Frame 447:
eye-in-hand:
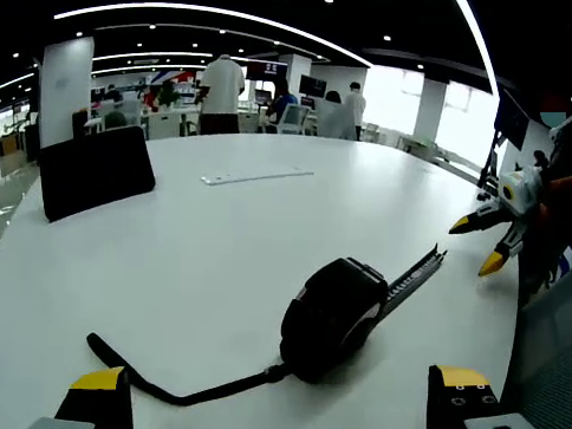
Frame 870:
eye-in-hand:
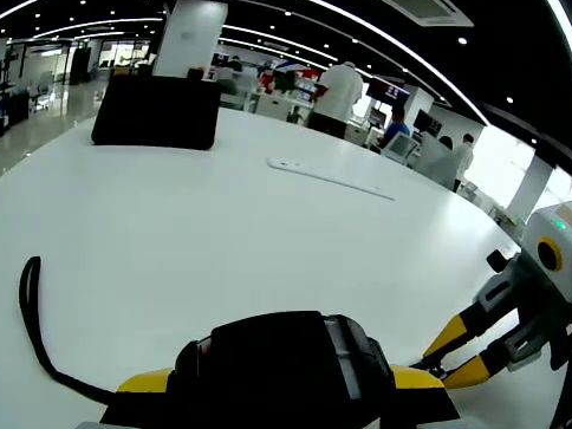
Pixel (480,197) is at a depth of 401.5cm.
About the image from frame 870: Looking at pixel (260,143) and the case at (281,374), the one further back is pixel (260,143).
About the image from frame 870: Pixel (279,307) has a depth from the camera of 18.2cm.
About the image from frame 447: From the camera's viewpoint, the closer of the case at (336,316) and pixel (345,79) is the case at (336,316).
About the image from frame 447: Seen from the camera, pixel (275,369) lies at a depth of 16.9cm.
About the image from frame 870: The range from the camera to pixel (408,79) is 541.4cm.
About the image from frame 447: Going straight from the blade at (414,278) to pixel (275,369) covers 22.8cm.
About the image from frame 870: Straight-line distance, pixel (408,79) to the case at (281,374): 726.6cm.
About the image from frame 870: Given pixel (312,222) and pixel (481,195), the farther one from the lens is pixel (481,195).
